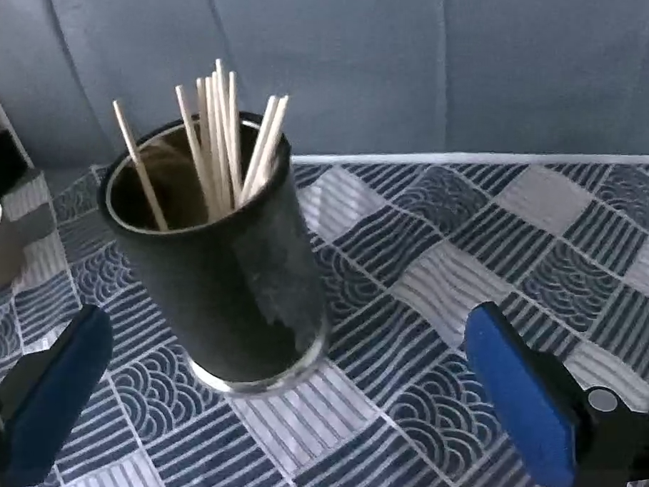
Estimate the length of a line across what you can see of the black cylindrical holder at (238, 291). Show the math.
Physical size ≈ 9.6 cm
Edge pixels: (150, 295), (301, 213)
Size in the image = √((301 − 150)² + (295 − 213)²) = 172 px
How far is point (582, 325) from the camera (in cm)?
26.4
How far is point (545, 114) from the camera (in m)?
0.372
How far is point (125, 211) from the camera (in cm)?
24.0
